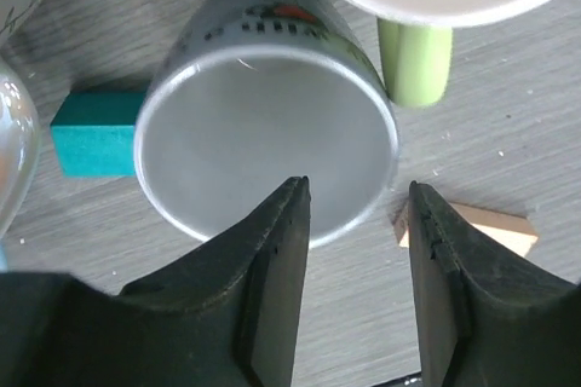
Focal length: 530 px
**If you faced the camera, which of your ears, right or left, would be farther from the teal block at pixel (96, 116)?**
left

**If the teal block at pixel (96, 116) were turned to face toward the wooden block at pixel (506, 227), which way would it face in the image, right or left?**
right

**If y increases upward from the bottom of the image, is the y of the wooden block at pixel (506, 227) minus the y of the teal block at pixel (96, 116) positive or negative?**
negative

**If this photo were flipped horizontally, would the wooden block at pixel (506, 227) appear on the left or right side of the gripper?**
left

